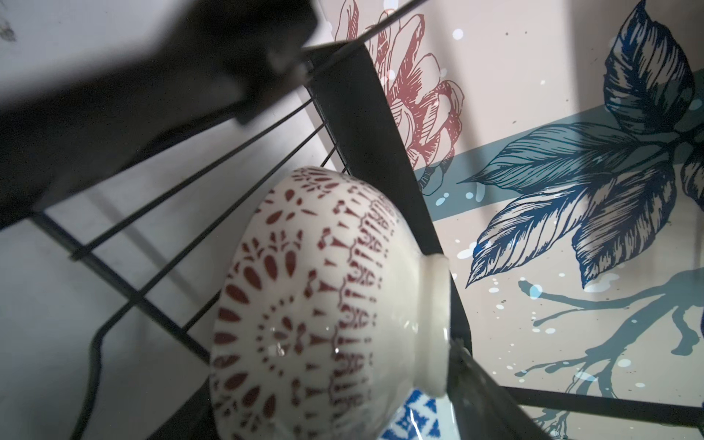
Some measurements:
1. Give the depth of the surface at (x=462, y=117) relative to the camera.
approximately 32.0 centimeters
2. Say which is nearer to the lens: the surface at (x=624, y=321) or the surface at (x=391, y=288).
the surface at (x=391, y=288)
3. When you look at this picture and think about how far things are from the camera, which would you say is nearer, the surface at (x=566, y=126) or the surface at (x=239, y=352)?
the surface at (x=239, y=352)
